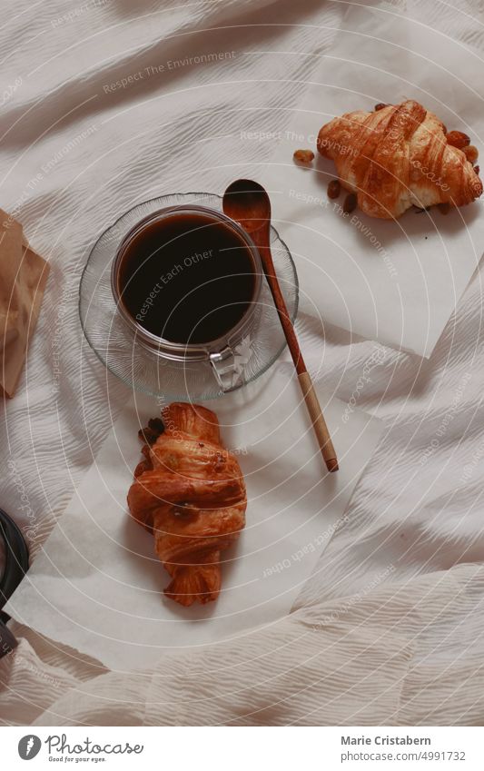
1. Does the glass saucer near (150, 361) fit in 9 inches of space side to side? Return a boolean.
true
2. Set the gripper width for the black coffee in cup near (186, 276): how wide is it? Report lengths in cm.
approximately 8.4 centimeters
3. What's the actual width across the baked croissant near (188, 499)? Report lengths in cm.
approximately 7.2 centimeters
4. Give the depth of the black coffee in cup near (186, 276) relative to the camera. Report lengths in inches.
approximately 28.5 inches
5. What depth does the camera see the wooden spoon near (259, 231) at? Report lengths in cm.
approximately 74.8 centimeters
